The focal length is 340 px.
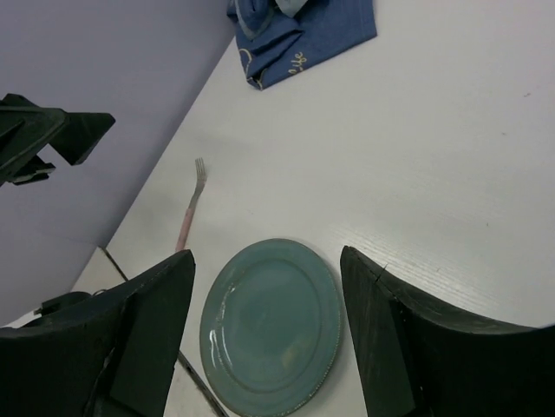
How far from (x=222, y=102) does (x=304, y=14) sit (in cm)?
23.4

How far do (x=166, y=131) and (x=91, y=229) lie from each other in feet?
0.928

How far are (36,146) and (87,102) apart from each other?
443mm

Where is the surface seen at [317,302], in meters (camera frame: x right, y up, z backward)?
(0.046, -0.109, -0.408)

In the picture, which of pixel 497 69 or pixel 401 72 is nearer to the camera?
pixel 497 69

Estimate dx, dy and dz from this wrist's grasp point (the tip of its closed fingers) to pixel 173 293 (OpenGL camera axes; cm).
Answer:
(-3.1, -0.9, 3.0)

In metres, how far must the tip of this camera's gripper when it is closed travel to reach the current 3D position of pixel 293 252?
0.306

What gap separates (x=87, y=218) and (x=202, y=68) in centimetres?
43.3

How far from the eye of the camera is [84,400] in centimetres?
6.8

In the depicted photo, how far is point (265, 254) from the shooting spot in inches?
18.99

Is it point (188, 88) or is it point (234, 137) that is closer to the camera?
point (234, 137)

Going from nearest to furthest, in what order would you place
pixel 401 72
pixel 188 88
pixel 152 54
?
pixel 401 72
pixel 152 54
pixel 188 88

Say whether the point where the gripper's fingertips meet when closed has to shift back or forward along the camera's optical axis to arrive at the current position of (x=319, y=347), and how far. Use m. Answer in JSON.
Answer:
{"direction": "forward", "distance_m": 0.231}

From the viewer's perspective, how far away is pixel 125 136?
74.8 cm

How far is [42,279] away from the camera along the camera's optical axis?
0.745m

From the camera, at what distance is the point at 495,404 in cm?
4.9

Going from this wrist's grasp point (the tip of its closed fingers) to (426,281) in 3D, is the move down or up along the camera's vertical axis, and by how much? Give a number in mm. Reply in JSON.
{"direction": "down", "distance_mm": 53}

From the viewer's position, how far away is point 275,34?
65.3cm

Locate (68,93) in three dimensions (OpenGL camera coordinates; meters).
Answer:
(-0.405, 0.226, -0.653)

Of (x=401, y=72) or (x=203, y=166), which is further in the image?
(x=203, y=166)

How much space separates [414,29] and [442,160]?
22.6 centimetres

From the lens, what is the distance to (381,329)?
91 mm

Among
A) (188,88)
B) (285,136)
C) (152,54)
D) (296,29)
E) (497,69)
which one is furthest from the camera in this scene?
(188,88)

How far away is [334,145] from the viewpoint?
1.599 feet

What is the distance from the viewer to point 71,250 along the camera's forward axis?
2.507 feet

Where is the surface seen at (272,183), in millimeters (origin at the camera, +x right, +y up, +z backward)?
(-10, 42, -536)

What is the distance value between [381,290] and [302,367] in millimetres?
332
